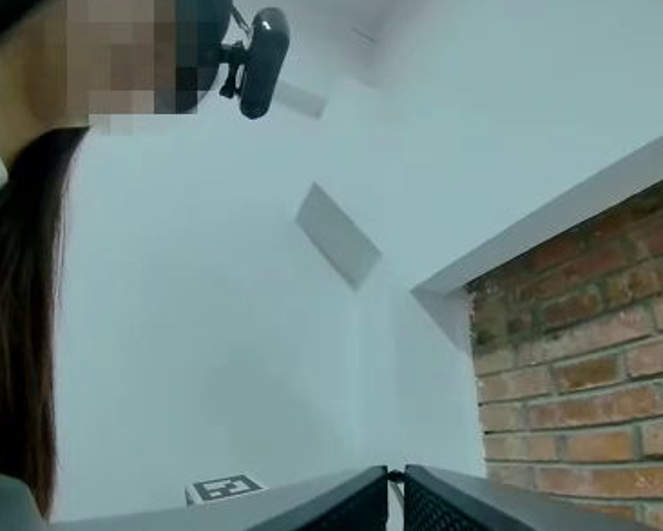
I'd like to know which is nearer the camera: the point at (526, 194) or the point at (270, 464).
The point at (526, 194) is closest.

the point at (247, 171) or the point at (178, 394) nearer to camera
Pretty sure it's the point at (178, 394).

How long would a straight line from the point at (270, 464) to the point at (178, 394) be?
They're about 223 millimetres apart.

How much farther off is the point at (370, 267) than the point at (517, 292)?
About 172 millimetres further away.

How far away does the point at (374, 359) sit from the point where this was shot?
Somewhere near 530 millimetres.

